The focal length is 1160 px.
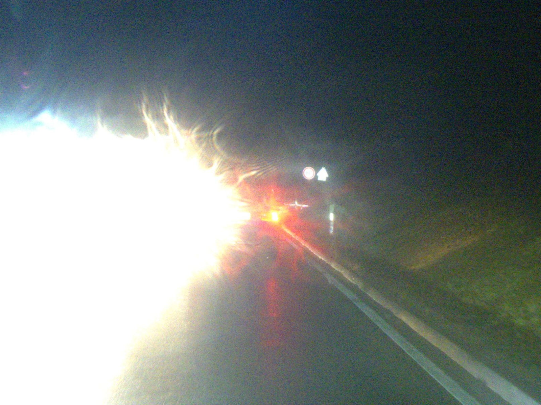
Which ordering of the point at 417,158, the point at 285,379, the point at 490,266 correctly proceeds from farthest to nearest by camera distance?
the point at 417,158 > the point at 490,266 > the point at 285,379

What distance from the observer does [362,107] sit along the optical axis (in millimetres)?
56503

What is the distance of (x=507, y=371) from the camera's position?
916 cm

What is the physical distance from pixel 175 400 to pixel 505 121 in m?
24.4

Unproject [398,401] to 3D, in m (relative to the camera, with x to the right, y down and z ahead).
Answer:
(0.93, 1.45, 8.49)

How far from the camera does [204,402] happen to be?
838 centimetres

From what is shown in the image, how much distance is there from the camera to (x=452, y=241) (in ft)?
72.7

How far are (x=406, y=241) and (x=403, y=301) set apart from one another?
12.1m

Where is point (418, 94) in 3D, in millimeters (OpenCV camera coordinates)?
(5039, -3670, 39444)

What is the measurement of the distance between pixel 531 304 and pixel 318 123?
4380 cm

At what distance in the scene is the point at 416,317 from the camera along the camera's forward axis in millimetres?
13426

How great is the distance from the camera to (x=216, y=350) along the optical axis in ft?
35.1

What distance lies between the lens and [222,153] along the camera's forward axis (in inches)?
887

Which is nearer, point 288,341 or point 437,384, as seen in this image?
point 437,384

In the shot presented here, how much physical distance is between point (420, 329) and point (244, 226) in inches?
388

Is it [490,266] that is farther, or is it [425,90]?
[425,90]

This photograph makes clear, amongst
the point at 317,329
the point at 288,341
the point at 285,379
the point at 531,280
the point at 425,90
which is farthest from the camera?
the point at 425,90

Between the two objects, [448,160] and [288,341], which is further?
[448,160]

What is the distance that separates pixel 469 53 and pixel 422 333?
19.7m

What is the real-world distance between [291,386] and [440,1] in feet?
79.9

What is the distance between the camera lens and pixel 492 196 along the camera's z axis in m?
26.4

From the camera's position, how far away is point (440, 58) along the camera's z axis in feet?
115

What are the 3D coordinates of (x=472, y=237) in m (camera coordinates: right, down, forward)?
(3.72, 0.64, 21.29)
